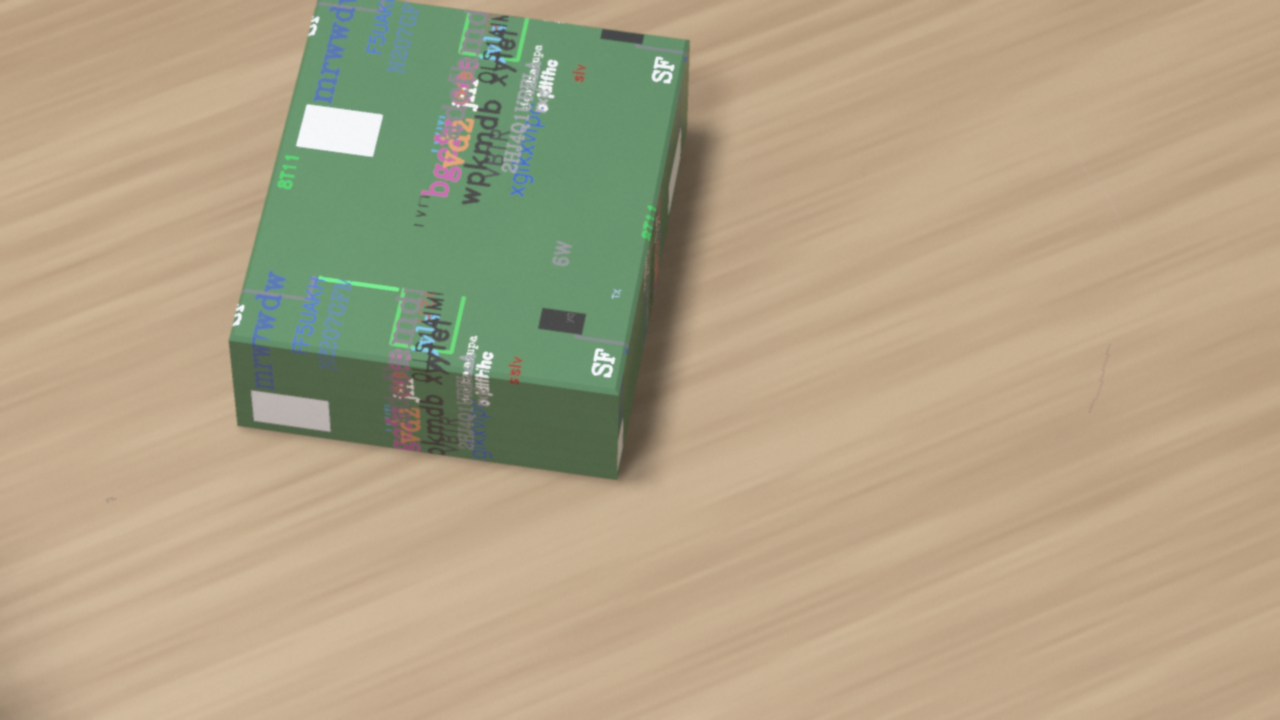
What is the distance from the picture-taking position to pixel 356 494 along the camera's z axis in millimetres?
867

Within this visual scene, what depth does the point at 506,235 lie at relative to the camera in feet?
2.838

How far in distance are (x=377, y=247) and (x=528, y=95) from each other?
4.5 cm

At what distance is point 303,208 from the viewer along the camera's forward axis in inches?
34.17

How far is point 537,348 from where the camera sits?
33.49 inches

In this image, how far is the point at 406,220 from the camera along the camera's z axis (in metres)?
0.867

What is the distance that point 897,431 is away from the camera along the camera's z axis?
0.877 metres

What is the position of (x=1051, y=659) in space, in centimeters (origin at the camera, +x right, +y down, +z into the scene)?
(7.4, 5.4, 84.9)

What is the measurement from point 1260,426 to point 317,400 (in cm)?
17.5

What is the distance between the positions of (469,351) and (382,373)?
16 mm

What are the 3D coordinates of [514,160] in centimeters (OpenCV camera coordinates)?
(-2.3, -3.7, 87.5)

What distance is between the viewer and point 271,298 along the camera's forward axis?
856 mm

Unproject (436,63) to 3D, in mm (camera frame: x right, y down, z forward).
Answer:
(-38, -56, 888)

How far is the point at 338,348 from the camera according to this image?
0.850 meters

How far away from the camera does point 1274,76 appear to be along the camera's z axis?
3.037 ft

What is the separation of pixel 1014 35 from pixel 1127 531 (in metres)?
0.117

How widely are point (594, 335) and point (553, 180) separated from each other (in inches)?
1.41

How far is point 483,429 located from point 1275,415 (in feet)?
0.486
